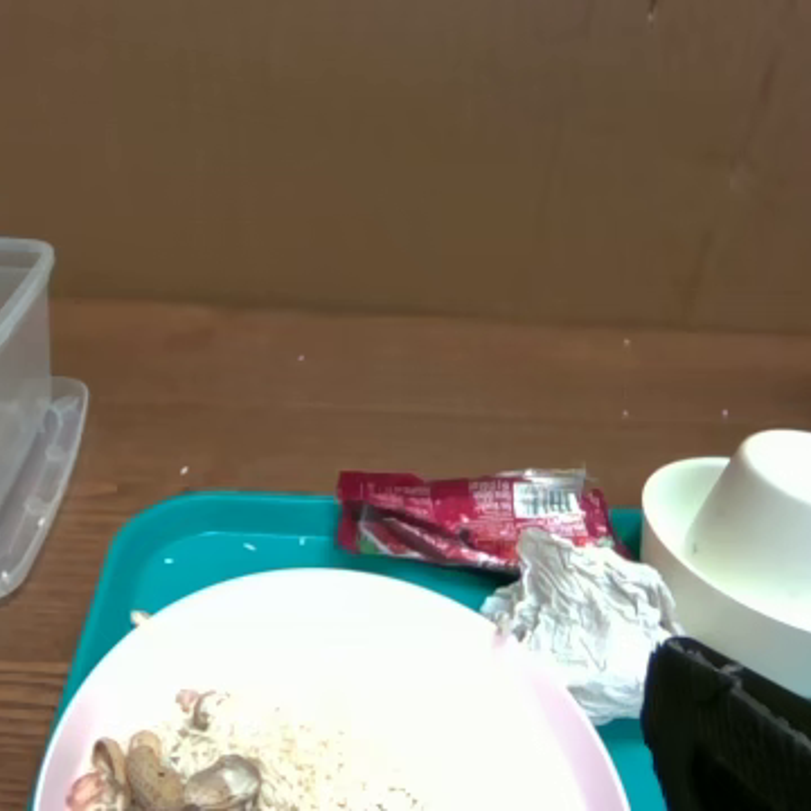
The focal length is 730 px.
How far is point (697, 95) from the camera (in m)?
0.532
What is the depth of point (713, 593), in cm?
27.4
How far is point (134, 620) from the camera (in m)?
0.308
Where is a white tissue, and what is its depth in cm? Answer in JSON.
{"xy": [591, 616], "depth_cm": 27.9}
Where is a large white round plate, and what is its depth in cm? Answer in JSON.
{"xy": [305, 634], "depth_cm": 29.3}
